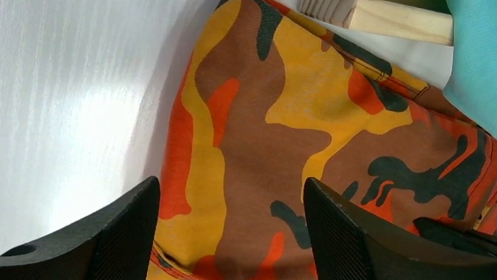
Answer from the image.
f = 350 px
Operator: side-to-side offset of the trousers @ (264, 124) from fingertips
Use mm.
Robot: From here, 21 mm to the right.
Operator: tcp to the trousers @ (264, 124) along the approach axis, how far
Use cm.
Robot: Around 7.1 cm forward.
